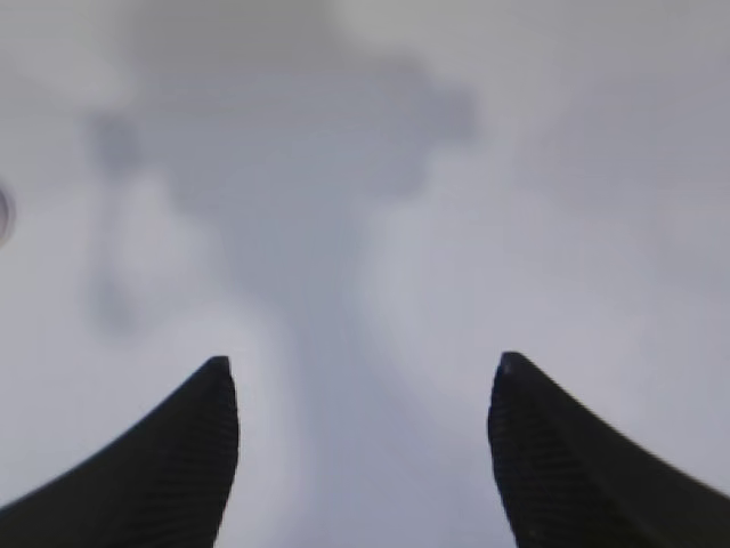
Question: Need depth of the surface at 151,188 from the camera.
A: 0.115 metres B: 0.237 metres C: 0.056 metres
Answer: B

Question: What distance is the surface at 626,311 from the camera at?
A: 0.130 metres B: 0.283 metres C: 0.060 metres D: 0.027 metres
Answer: B

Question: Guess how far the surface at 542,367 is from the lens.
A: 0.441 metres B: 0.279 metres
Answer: B

